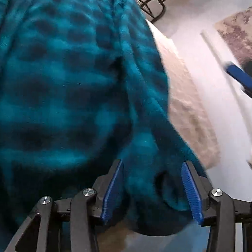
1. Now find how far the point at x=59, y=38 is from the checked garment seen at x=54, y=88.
approx. 0.090 m
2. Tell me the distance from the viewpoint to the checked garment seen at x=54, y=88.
approx. 0.151 m
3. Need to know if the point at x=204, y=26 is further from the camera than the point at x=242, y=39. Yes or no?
yes
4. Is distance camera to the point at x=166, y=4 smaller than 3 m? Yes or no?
yes
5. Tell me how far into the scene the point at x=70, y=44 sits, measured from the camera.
approx. 0.188 m
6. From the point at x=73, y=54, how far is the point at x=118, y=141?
approx. 0.137 m
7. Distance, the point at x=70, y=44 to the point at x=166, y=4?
approx. 1.705 m
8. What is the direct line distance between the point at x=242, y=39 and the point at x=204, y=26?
approx. 0.383 m
